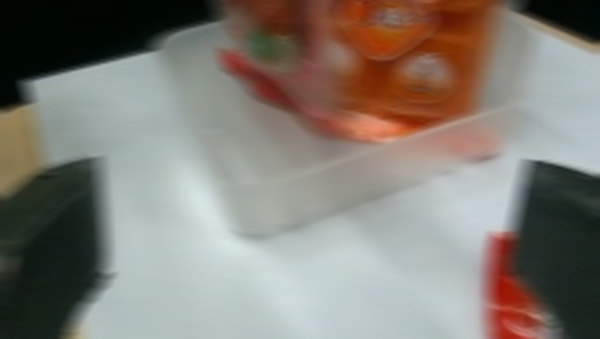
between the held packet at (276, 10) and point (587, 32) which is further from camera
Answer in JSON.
{"estimate": "point (587, 32)"}
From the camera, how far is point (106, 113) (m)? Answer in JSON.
{"estimate_m": 0.46}
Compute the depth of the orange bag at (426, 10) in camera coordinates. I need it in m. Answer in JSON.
{"estimate_m": 0.37}
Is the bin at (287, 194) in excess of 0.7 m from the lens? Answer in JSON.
{"estimate": false}
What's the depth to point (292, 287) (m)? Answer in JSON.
{"estimate_m": 0.31}
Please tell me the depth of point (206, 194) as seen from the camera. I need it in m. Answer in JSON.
{"estimate_m": 0.37}
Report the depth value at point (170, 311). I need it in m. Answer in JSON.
{"estimate_m": 0.29}
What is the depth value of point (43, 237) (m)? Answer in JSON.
{"estimate_m": 0.07}
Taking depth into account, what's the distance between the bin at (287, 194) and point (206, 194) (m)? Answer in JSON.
{"estimate_m": 0.08}
